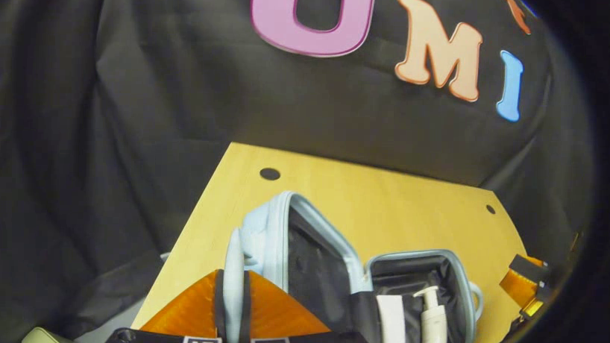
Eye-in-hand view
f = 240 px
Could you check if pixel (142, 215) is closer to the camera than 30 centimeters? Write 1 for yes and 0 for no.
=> 0
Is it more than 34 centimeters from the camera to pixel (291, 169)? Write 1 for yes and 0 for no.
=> 1
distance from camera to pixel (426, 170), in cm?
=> About 79.5 centimeters from the camera.
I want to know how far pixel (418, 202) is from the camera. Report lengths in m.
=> It's about 0.679 meters away.
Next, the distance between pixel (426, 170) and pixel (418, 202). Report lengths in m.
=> Somewhere around 0.184 meters.
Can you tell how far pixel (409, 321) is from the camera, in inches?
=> 12.7 inches from the camera.
